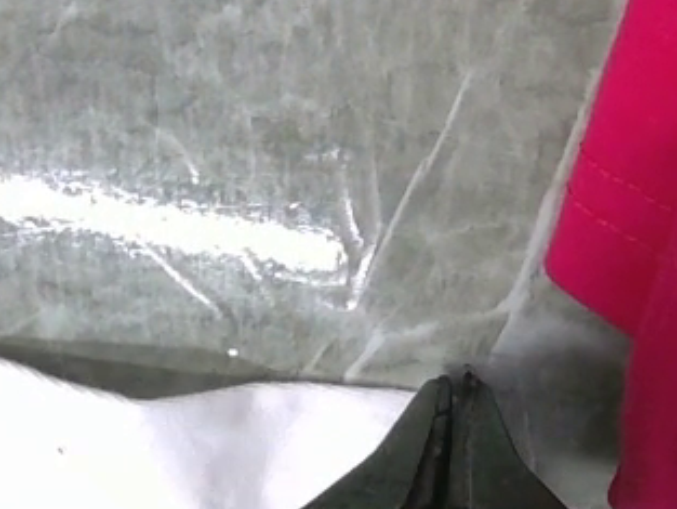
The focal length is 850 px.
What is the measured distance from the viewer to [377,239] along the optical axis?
0.142m

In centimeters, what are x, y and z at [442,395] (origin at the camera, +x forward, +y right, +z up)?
(13.5, 1.7, -2.3)

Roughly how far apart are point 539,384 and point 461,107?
49 millimetres

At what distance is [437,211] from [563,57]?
3.1cm

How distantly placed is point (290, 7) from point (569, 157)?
0.048 meters

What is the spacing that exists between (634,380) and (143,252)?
8.7 centimetres

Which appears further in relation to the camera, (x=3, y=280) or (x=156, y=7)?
(x=3, y=280)

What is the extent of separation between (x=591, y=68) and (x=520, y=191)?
0.86 inches

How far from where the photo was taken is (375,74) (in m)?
0.132

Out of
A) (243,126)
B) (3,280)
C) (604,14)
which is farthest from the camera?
(3,280)

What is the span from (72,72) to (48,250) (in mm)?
33

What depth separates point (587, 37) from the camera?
0.395ft

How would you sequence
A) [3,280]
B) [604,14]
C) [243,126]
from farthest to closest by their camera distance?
[3,280], [243,126], [604,14]

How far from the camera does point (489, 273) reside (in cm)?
13.8

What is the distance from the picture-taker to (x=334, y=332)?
15.1 cm

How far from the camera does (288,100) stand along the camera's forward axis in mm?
138

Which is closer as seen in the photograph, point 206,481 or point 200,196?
point 200,196

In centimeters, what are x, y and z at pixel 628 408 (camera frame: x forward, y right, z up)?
(11.6, 4.1, -2.2)

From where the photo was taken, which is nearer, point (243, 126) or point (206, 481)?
point (243, 126)

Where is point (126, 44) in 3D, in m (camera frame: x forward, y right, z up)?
(0.142, -0.032, 0.033)

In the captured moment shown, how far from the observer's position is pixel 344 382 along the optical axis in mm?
154

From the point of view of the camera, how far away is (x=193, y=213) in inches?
5.91

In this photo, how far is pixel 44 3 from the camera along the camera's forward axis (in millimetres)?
144
